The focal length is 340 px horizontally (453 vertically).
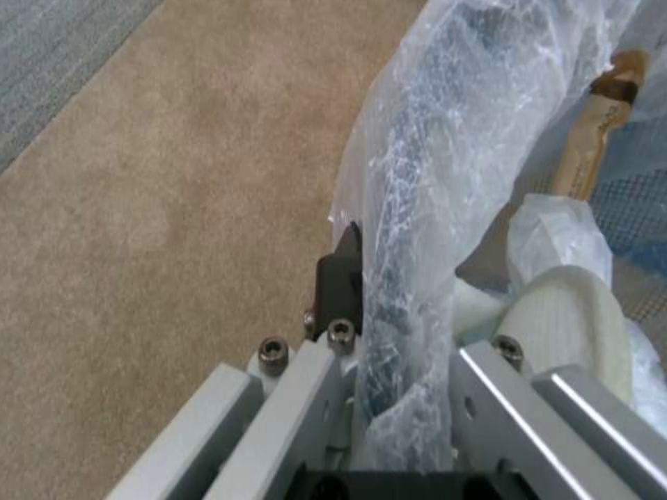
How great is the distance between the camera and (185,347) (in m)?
0.401

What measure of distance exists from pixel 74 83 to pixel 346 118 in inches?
18.40

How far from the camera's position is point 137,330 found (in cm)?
40.1

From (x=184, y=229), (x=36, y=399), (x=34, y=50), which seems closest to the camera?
(x=36, y=399)

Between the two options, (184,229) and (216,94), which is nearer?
(184,229)

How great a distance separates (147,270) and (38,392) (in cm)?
14.5

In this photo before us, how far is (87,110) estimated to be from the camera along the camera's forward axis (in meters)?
0.541

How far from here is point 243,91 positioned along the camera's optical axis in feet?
2.014

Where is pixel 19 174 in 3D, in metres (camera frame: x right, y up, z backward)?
(-0.444, 0.080, -0.472)

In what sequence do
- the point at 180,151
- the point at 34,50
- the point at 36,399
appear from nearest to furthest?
the point at 36,399 < the point at 180,151 < the point at 34,50

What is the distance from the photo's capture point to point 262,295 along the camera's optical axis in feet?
1.460

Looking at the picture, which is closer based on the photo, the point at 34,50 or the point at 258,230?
the point at 258,230

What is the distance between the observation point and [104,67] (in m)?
0.592

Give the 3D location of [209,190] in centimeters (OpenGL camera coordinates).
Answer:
(-18.6, 6.7, -50.6)

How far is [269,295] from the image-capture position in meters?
0.446

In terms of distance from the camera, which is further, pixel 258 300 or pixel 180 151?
pixel 180 151

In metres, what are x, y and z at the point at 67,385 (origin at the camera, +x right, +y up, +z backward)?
(-0.291, -0.111, -0.364)

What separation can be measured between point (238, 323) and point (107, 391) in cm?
14.9

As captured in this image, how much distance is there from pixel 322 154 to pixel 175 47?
0.338 metres

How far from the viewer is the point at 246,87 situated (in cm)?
61.9

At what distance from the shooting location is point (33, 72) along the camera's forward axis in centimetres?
56.7

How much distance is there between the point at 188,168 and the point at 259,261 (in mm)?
169

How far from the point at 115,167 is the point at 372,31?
0.563 meters
